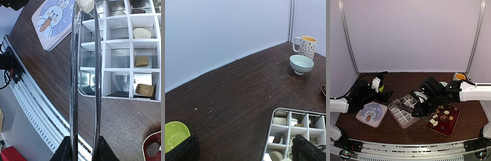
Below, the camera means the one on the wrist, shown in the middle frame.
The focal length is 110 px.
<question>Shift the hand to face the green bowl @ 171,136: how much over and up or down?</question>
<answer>Left by 8 inches, down by 6 inches</answer>
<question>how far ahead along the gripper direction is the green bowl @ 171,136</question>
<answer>4 inches</answer>
